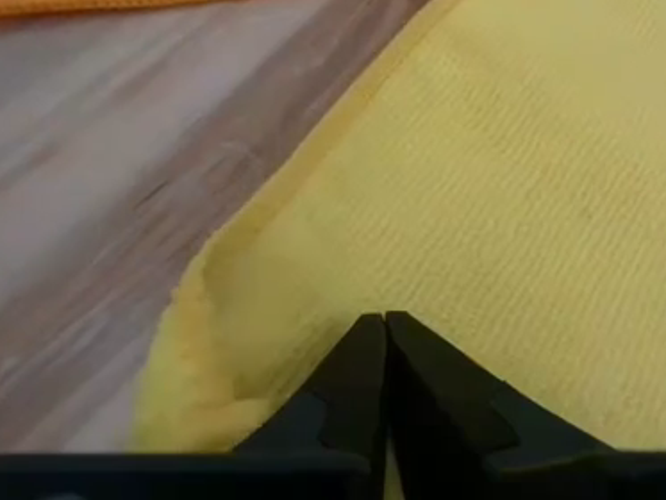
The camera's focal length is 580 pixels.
Say whether point (x=550, y=438) sits closer to the lens than point (x=390, y=424) does. -> yes
So how far away from us is point (x=375, y=149) in this picture? Tell me briefly. -> 126 millimeters.
How far into the scene is point (x=86, y=443), counting from the camera? Tell me briefly. -> Maybe 99 millimeters.
